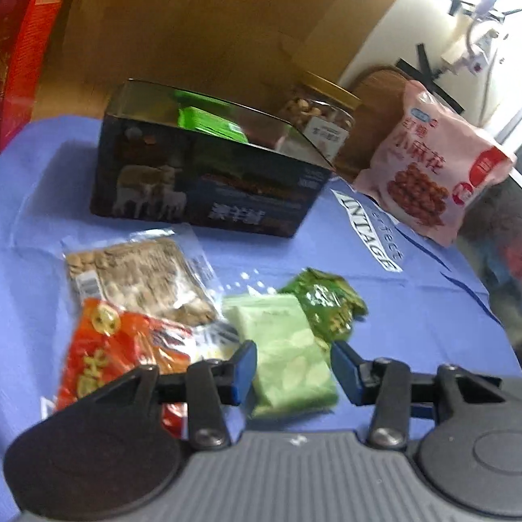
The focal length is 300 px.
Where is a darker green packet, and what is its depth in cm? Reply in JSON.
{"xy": [325, 303], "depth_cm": 24.6}
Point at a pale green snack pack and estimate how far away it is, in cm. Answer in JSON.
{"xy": [287, 351], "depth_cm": 17.3}
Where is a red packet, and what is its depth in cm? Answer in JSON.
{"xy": [109, 351], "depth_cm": 12.8}
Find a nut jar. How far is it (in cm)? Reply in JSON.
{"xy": [319, 117], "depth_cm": 33.5}
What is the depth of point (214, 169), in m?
0.210
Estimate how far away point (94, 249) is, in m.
0.166
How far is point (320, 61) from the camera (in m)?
0.352
